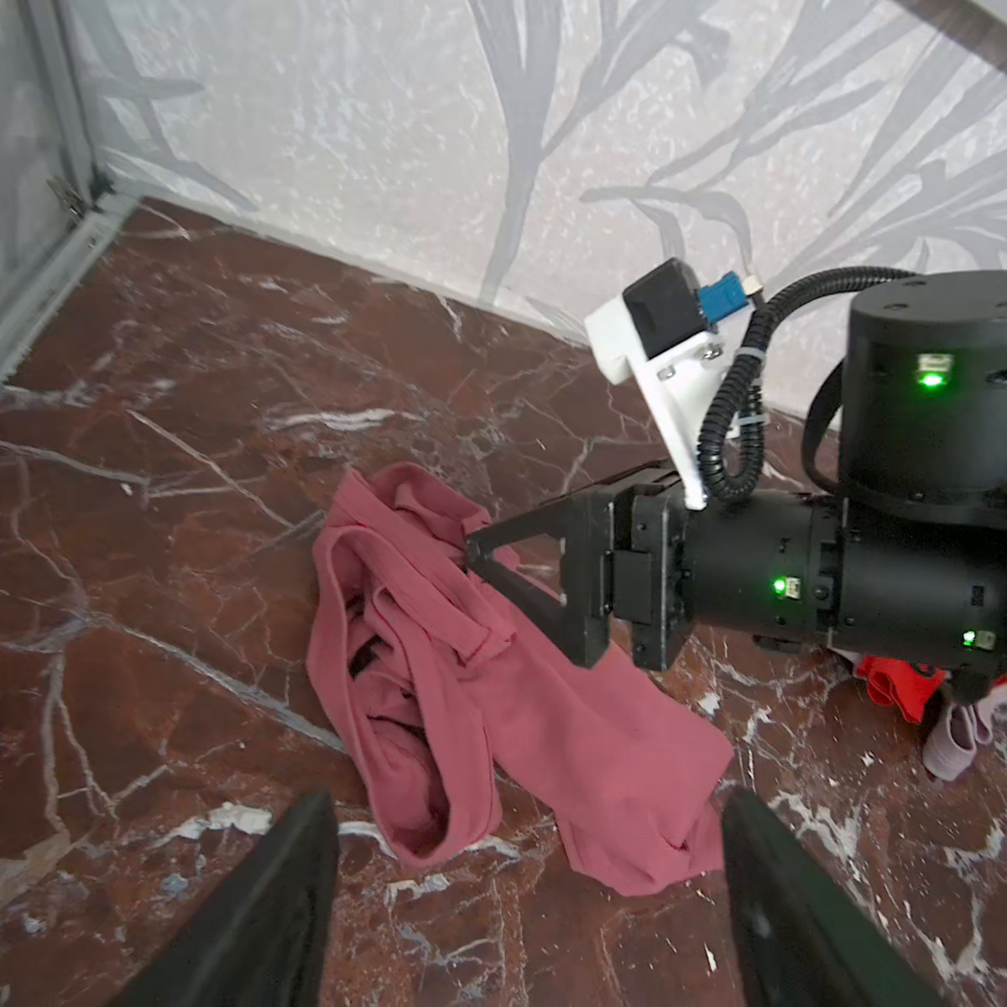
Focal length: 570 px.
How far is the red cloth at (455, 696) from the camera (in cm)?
33.7
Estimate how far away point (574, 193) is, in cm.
55.8
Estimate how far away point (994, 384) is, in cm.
15.3
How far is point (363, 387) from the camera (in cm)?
49.8
